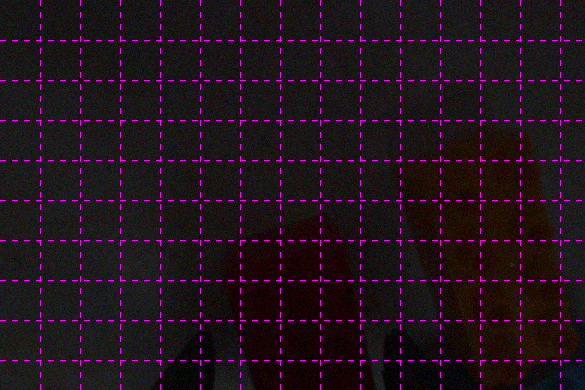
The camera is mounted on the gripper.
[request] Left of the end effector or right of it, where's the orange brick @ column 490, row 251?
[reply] Right
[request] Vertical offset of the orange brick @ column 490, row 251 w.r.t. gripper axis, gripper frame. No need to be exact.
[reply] Up: 3 cm
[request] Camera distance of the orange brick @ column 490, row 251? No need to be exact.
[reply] 9 cm
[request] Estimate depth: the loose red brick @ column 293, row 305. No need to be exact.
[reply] 8 cm
